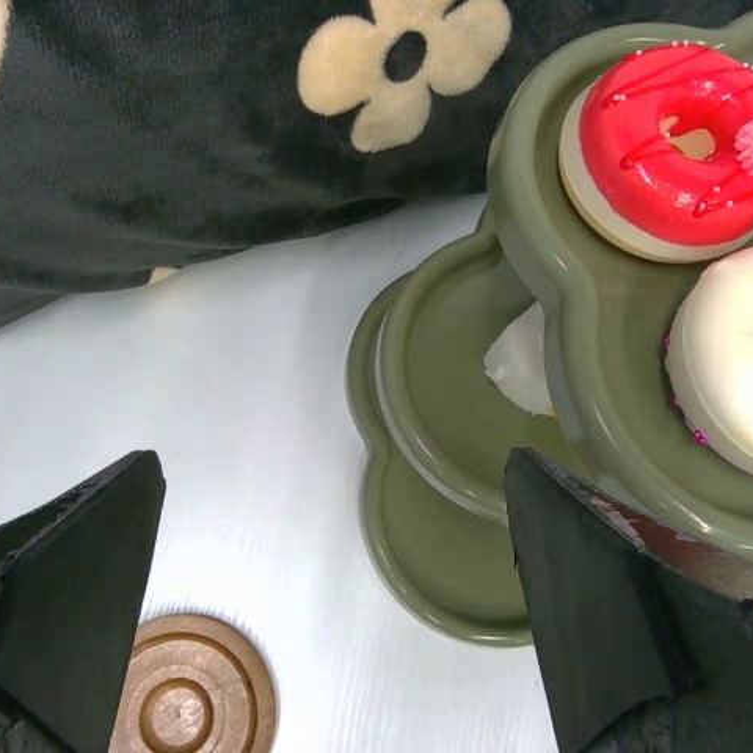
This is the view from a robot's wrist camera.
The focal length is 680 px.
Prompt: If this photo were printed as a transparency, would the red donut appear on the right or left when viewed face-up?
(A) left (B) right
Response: B

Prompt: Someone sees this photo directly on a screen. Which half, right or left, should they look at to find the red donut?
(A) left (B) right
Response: B

